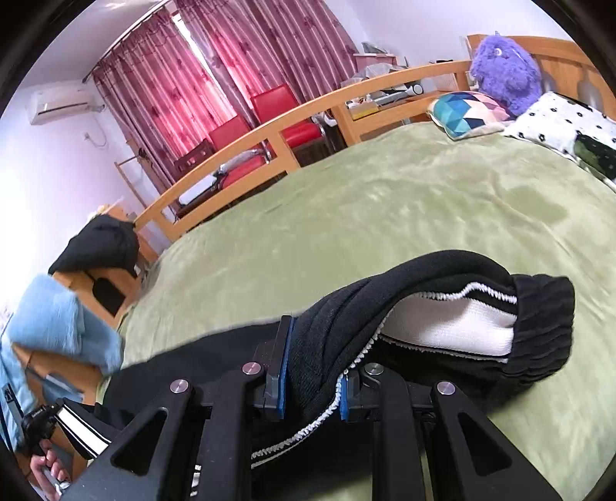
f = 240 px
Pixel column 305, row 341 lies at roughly 9 cm from the camera.
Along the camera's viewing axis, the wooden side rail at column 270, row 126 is 80 cm out.
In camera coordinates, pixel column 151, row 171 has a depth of 200 cm.
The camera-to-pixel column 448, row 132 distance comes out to 63 cm.
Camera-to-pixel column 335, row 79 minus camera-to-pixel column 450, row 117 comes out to 113 cm.
